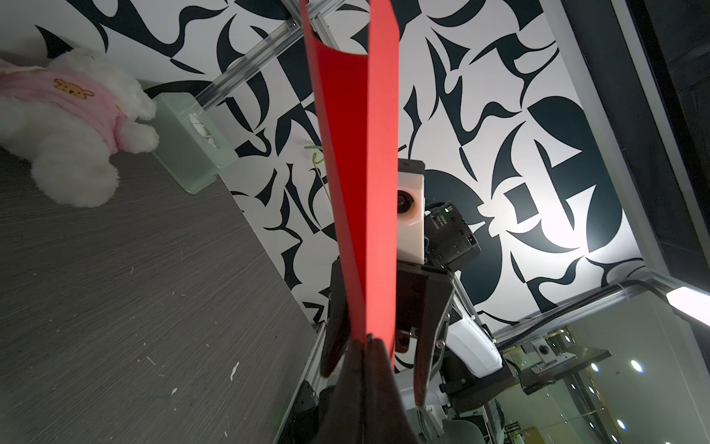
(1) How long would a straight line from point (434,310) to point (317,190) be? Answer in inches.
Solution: 25.4
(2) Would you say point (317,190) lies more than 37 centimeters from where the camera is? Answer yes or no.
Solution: yes
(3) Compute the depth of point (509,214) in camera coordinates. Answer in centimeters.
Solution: 70.9
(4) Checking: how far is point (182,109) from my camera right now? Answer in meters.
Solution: 0.557
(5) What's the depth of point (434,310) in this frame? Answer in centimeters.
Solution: 16.4
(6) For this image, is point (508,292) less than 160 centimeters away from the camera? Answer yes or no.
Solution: yes
